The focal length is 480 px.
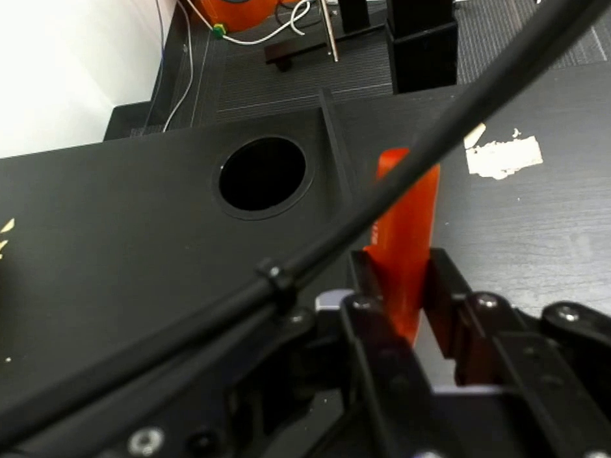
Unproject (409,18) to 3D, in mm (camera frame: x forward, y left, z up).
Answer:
(546, -119, 242)

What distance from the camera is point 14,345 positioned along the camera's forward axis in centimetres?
35.4

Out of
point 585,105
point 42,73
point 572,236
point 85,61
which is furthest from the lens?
point 85,61

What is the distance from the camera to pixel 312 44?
1436 millimetres

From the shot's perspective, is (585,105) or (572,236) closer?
(572,236)

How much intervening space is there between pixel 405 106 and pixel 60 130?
1.148 meters

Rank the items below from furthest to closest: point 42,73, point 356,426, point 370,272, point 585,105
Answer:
point 42,73 → point 585,105 → point 370,272 → point 356,426

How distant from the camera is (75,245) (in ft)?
1.278

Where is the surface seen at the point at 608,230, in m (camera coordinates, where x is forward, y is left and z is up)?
(0.292, -0.186, -0.001)

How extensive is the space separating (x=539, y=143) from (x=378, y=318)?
0.272m

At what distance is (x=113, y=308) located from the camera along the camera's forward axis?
13.77 inches

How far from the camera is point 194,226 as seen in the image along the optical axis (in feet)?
1.212

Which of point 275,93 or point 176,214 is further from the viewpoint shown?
point 275,93

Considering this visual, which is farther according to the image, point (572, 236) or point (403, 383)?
point (572, 236)

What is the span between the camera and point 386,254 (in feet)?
0.501

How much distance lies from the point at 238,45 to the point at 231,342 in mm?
1647

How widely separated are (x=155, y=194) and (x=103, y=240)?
2.17 inches

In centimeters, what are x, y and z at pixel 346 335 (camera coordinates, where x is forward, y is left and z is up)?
(11.6, -1.0, -2.6)

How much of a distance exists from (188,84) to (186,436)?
5.350 feet

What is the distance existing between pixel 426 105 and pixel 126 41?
134.7 centimetres

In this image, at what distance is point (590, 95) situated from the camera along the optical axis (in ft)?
1.127

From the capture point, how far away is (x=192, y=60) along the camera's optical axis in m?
1.639

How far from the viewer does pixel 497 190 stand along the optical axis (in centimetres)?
32.3
